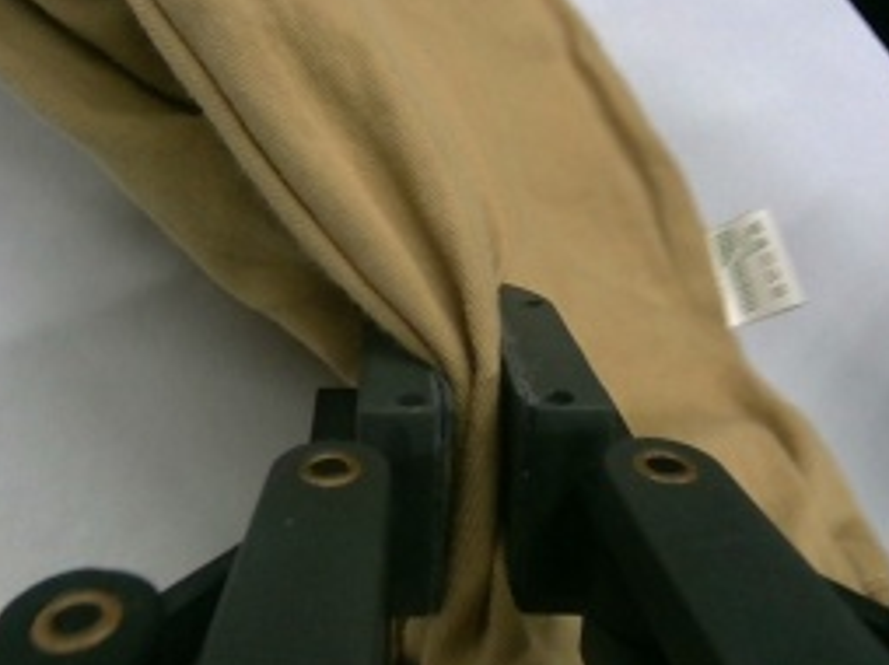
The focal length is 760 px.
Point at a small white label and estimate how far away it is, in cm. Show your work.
Pixel: (761, 292)
Opposite edges: (719, 279), (785, 255)
Apparent span = √((785 - 719)² + (279 - 255)²) = 70 px
True span ≈ 1.6 cm
Distance from the camera = focal length · true span / apparent span = 760 · 1.6 / 70 = 17.4 cm
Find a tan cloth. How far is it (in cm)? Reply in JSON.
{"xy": [302, 43], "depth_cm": 8.5}
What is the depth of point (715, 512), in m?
0.063
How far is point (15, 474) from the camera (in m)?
0.112
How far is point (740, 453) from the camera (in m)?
0.180
